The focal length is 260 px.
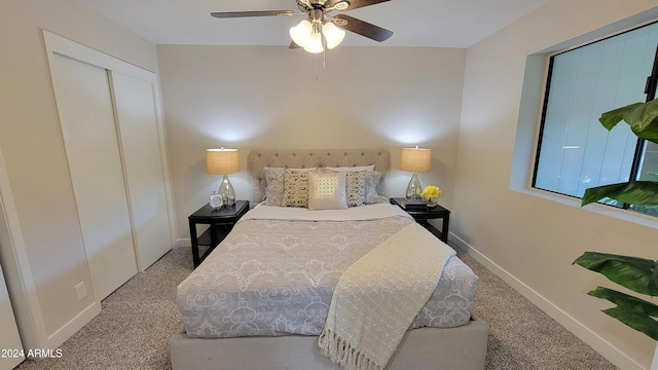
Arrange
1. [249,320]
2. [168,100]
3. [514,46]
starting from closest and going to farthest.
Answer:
[249,320] < [514,46] < [168,100]

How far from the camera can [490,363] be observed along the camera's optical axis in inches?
64.1

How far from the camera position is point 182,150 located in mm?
3150

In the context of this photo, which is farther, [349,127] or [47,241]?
[349,127]

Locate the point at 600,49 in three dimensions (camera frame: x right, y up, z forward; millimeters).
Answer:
(2051, 1020, 1942)

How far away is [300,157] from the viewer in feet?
10.5

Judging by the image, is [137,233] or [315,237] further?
[137,233]

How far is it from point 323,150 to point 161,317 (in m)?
2.28

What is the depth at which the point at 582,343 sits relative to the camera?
1787 millimetres

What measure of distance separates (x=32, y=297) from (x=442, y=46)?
14.0ft

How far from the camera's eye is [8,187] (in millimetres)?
1518

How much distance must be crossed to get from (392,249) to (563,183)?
69.8 inches

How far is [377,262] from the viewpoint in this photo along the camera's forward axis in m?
1.54

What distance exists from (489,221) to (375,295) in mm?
2040

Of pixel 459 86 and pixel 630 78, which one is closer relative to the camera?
pixel 630 78

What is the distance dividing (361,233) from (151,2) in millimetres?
2467

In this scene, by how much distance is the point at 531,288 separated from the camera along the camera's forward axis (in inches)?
88.5

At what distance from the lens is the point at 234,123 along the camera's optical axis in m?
3.13

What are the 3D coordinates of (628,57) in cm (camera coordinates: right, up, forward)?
(208, 89, 179)

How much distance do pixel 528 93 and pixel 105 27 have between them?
3800mm

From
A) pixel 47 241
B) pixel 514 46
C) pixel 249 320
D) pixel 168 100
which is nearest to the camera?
pixel 249 320

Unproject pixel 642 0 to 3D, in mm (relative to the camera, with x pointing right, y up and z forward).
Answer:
(1850, 1091, 1522)

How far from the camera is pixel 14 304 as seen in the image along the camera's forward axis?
161cm
